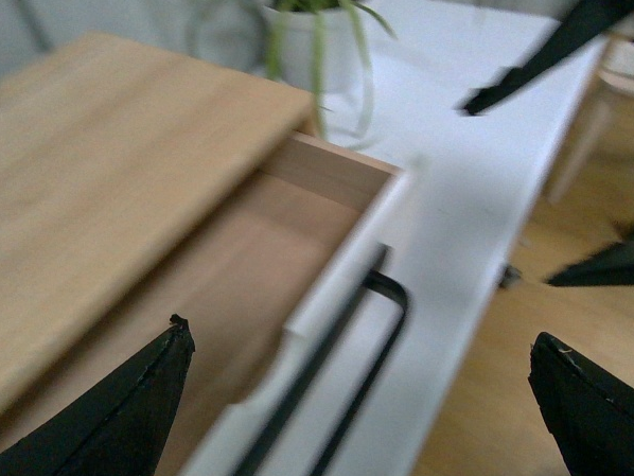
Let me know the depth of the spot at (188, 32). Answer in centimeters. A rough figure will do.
54 cm or so.
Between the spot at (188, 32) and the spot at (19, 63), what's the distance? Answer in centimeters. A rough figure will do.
About 21 cm.
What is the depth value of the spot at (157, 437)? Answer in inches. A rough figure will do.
It's roughly 3 in from the lens.
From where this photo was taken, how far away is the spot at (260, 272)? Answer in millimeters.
About 305 mm from the camera.
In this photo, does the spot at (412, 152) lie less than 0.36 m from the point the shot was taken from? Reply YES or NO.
NO
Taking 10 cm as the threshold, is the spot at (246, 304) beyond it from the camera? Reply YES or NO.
YES
